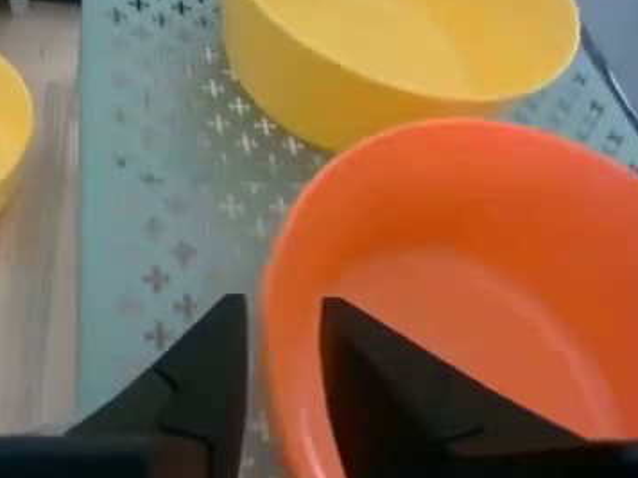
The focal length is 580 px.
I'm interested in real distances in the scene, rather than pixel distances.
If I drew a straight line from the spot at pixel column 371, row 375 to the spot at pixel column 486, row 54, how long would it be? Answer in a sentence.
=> The estimated distance from the spot at pixel column 486, row 54 to the spot at pixel column 371, row 375 is 17.3 cm.
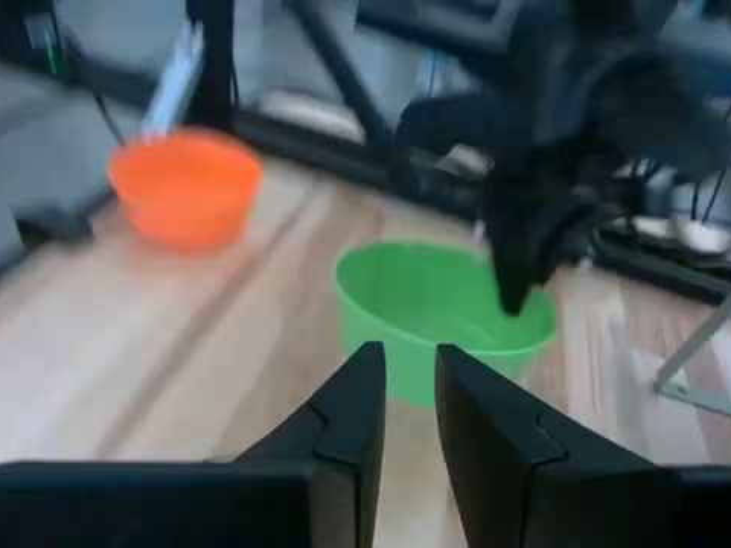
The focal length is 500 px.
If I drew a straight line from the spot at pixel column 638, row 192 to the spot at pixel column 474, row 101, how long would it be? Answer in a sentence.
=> The estimated distance from the spot at pixel column 474, row 101 to the spot at pixel column 638, row 192 is 13.2 cm.
